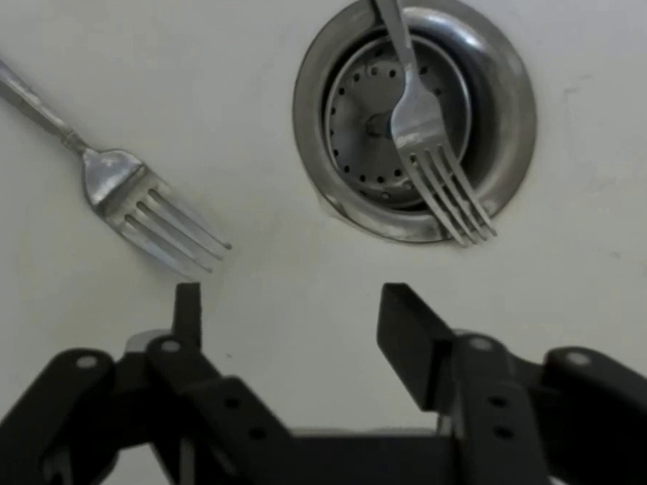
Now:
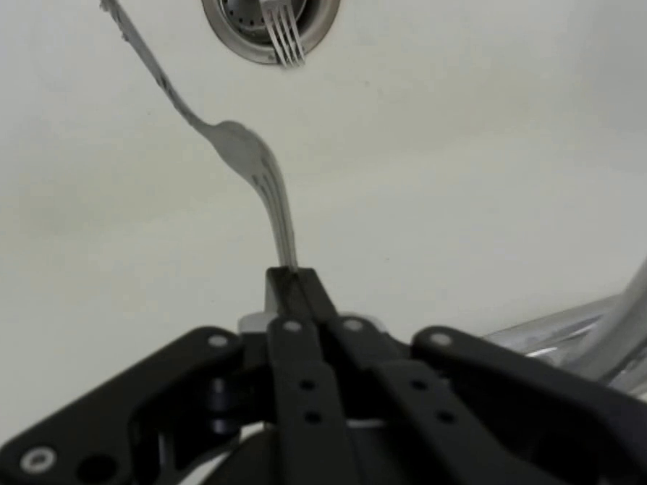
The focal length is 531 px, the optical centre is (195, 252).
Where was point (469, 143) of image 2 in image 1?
out of view
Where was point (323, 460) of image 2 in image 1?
on the gripper
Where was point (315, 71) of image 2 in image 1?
[511, 240]
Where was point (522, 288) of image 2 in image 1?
out of view
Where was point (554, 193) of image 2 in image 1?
out of view
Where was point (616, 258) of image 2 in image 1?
out of view
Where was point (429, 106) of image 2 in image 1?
out of view
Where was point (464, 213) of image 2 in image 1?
out of view
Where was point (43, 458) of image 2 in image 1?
on the gripper
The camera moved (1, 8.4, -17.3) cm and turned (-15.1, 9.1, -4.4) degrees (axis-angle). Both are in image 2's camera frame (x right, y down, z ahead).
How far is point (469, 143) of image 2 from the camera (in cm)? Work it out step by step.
Same point in image 1: out of view, so can't triangulate
Depth by eye ≈ 46.0 cm
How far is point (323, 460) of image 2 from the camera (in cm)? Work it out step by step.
Same point in image 1: it moves with the camera, so can't triangulate
Depth by eye ≈ 7.8 cm
